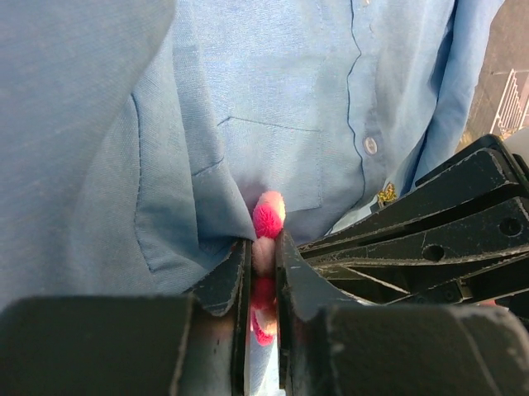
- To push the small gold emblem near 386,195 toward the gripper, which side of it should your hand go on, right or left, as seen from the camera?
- Right
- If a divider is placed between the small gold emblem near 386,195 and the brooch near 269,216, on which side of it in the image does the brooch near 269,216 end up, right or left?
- Left
